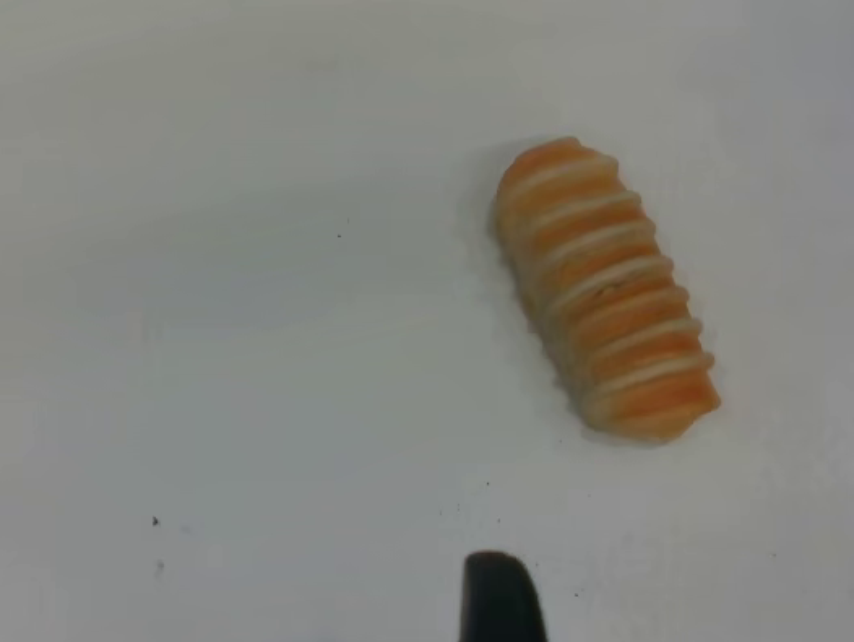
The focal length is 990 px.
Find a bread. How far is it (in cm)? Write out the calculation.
Pixel: (606, 312)
Edges: (530, 149), (671, 438)
Size in the image = sqrt((671 - 530)**2 + (438 - 149)**2) = 322 px
True size ~ 14.7 cm
Depth = focal length * true size / size in the image = 990 * 14.7 / 322 = 45.2 cm
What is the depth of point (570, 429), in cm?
45.8
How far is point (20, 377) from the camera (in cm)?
47.7
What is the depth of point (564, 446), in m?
0.456
